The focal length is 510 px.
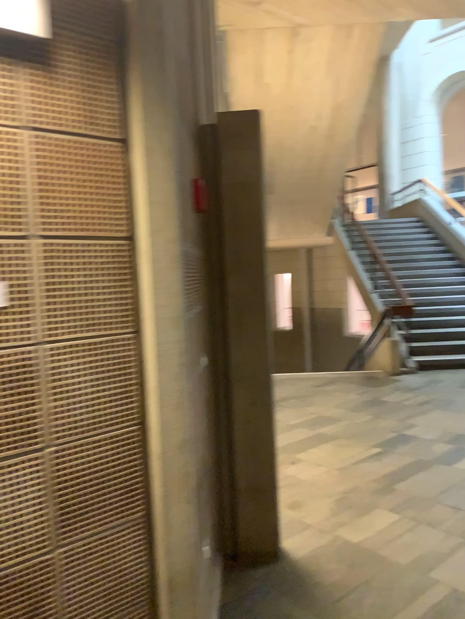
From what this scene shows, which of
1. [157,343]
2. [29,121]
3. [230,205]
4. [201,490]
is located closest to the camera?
[29,121]

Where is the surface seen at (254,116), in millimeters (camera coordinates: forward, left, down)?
(2570, -104, -959)

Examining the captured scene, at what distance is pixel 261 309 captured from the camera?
2.58 meters

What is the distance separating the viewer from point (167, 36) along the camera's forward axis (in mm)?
1859

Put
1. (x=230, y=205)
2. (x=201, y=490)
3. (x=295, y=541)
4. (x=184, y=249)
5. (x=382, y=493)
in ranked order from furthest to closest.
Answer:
(x=382, y=493) → (x=295, y=541) → (x=230, y=205) → (x=184, y=249) → (x=201, y=490)

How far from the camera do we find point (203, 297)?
259 cm

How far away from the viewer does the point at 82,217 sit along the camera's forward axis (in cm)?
130

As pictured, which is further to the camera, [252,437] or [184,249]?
[252,437]

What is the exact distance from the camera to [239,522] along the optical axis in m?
2.63

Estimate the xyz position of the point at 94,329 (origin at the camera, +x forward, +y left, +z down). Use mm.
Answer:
(1320, 357, 54)

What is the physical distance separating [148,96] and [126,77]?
0.25 feet

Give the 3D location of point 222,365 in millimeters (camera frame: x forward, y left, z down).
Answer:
(2607, 54, 291)

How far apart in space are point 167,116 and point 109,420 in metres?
0.86

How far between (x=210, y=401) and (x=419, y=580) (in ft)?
4.20

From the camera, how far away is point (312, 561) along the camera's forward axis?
8.51ft

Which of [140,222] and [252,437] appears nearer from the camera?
[140,222]

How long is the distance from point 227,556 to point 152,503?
4.68 ft

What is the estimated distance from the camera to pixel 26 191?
1204 millimetres

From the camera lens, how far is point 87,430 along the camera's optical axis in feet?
4.30

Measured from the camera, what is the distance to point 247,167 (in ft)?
8.21

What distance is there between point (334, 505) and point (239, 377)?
4.02 ft

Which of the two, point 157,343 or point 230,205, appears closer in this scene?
point 157,343

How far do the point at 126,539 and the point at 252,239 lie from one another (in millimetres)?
1543
